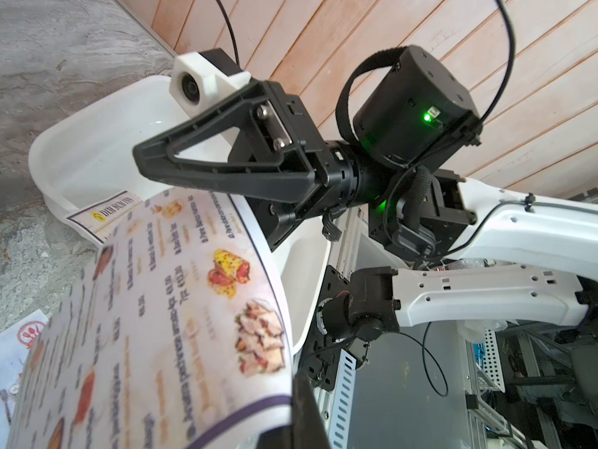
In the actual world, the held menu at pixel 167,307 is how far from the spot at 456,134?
0.187 m

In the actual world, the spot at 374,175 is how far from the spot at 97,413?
0.201 m

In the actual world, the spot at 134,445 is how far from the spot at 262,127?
0.131 m

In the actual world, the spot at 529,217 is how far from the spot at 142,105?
0.451 m

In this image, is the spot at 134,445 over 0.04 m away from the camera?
yes

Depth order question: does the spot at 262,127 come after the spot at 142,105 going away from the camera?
no

